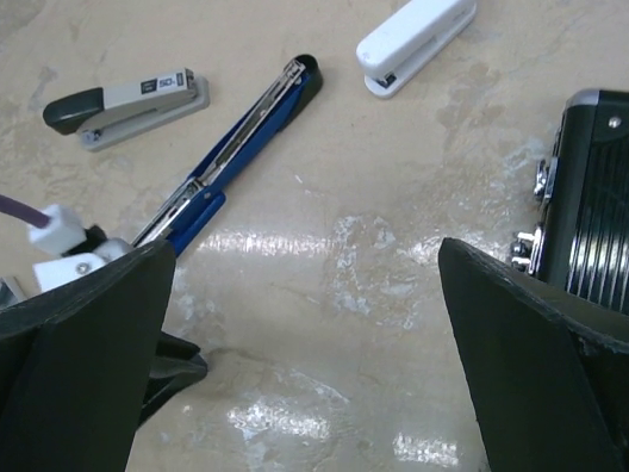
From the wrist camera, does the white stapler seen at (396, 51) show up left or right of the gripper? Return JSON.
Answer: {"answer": "right"}
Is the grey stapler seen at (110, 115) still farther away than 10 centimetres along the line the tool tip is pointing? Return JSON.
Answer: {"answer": true}
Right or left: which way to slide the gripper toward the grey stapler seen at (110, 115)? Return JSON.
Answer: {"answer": "left"}
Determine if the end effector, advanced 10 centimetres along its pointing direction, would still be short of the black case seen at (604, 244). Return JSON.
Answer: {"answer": false}
